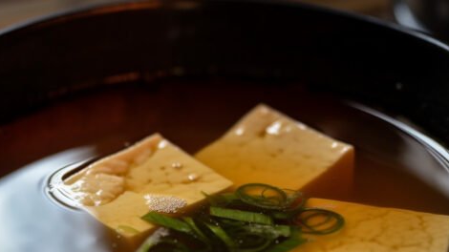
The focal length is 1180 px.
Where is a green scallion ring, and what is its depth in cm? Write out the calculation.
Position in the image: (318, 220)
Endpoints: (292, 219), (344, 222)
Size in pixels = √((344 - 292)² + (222 - 219)²) = 52 px
Actual size ≈ 1.1 cm
Distance = focal length × actual size / size in pixels = 1180 × 1.1 / 52 = 25.0 cm
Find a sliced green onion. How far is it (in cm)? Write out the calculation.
Position in the image: (241, 216)
Endpoints: (210, 210), (273, 220)
Size in pixels = √((273 - 210)² + (220 - 210)²) = 64 px
Actual size ≈ 1.4 cm
Distance = focal length × actual size / size in pixels = 1180 × 1.4 / 64 = 25.8 cm
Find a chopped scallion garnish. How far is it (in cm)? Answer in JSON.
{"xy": [230, 233], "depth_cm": 25.0}
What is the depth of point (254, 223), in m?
0.251
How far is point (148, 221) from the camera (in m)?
0.253
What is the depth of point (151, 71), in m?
0.310
